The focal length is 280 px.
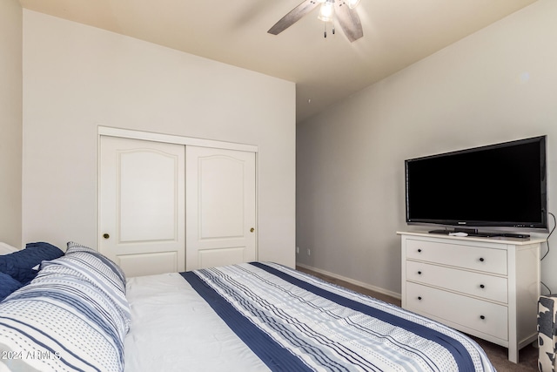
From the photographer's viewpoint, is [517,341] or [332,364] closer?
[332,364]

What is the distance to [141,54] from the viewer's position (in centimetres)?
288

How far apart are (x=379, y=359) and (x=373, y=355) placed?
1.1 inches

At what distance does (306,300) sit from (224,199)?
206 cm

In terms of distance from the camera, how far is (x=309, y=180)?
5.12 m

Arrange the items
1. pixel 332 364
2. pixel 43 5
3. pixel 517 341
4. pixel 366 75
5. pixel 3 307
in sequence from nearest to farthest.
pixel 3 307 → pixel 332 364 → pixel 517 341 → pixel 43 5 → pixel 366 75

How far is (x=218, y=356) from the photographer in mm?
955

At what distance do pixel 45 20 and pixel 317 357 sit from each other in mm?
3407

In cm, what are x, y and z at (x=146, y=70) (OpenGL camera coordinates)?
(-138, 122, -289)

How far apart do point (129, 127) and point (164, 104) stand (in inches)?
17.6

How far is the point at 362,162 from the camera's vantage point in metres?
4.01

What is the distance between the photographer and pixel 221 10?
2.43 m

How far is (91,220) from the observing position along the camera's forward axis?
101 inches

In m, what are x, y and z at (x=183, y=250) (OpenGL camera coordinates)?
(-1.05, -0.71, -3.03)

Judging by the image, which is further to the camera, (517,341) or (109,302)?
(517,341)

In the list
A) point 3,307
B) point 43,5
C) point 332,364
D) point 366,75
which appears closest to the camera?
point 3,307

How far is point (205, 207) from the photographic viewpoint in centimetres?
319

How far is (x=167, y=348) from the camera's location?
1011mm

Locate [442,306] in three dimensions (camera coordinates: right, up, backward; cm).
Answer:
(145, -106, -244)

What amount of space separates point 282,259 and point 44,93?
3.01 meters

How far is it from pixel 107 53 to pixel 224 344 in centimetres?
294

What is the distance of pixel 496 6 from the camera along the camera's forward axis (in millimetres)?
2383

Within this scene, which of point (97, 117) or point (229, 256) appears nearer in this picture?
point (97, 117)
